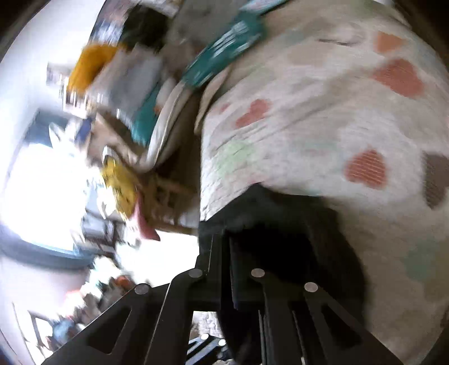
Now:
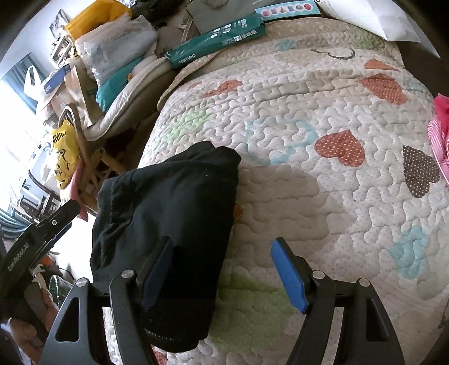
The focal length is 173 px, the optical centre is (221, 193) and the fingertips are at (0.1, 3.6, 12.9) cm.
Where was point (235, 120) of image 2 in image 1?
[276, 150]
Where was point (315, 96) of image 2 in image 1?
[338, 108]
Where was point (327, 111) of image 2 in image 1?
[353, 126]
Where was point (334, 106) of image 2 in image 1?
[358, 117]
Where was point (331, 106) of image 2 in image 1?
[355, 118]
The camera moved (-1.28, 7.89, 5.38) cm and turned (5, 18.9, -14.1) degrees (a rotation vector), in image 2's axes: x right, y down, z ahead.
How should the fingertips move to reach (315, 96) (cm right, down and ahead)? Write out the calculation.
Same point in image 1: (338, 108)
Lens distortion: too large to triangulate
Depth ≈ 21.3 cm
Right of the camera ≈ 14.8 cm
Down from the camera ≈ -15.4 cm
Offset = (right, down, depth) - fingertips = (14.8, -15.4, 21.3) - (0.1, 3.6, 12.9) = (14.7, -19.0, 8.4) cm
Between the fingers? no
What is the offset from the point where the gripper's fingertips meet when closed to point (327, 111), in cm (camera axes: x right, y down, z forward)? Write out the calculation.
Same point in image 1: (353, 126)
Lens distortion: too large to triangulate
Depth ≈ 19.2 cm
Right of the camera ≈ 15.1 cm
Down from the camera ≈ -11.6 cm
Offset = (right, down, depth) - fingertips = (15.1, -11.6, 19.2) - (0.1, 3.6, 12.9) = (15.0, -15.2, 6.3) cm
Between the fingers? no
